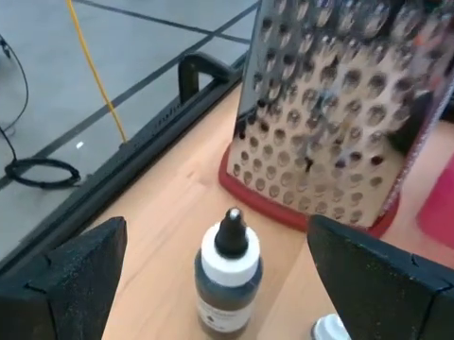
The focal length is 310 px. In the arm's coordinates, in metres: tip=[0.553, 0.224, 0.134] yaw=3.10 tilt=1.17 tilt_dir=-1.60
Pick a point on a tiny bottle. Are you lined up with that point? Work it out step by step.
Tiny bottle: pixel (227, 259)
Spot straight below the gripper: (212, 289)
Offset right in the picture: about 0.007 m
Offset up in the picture: about 0.006 m
Picture right, in the arm's axes = (cos(yaw), sin(yaw)) = (cos(3.10), sin(3.10)) = (-0.999, 0.042)
Picture up, in the arm's axes = (-sin(yaw), cos(yaw)) = (-0.042, -0.999)
Move = offset right * picture right + offset up * picture up = 0.007 * (-0.999, 0.042) + 0.006 * (-0.042, -0.999) = (-0.007, -0.006) m
Goal = tip + move = (0.553, 0.224) + (-0.007, -0.006) = (0.546, 0.218) m
Distance to move = sqrt((-0.007)^2 + (-0.006)^2) = 0.009 m
Lined up (within 0.02 m)? 0.009 < 0.02, so yes
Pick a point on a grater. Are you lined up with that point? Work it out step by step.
Grater: pixel (356, 61)
Spot straight below the gripper: (212, 289)
Offset right in the picture: about 0.081 m
Offset up in the picture: about 0.093 m
Picture right, in the arm's axes = (cos(yaw), sin(yaw)) = (cos(3.10), sin(3.10)) = (-0.999, 0.042)
Picture up, in the arm's axes = (-sin(yaw), cos(yaw)) = (-0.042, -0.999)
Move = offset right * picture right + offset up * picture up = 0.081 * (-0.999, 0.042) + 0.093 * (-0.042, -0.999) = (-0.085, -0.090) m
Goal = tip + move = (0.553, 0.224) + (-0.085, -0.090) = (0.468, 0.134) m
Distance to move = sqrt((-0.085)^2 + (-0.090)^2) = 0.124 m
Lined up (within 0.02 m)? 0.124 >= 0.02, so no
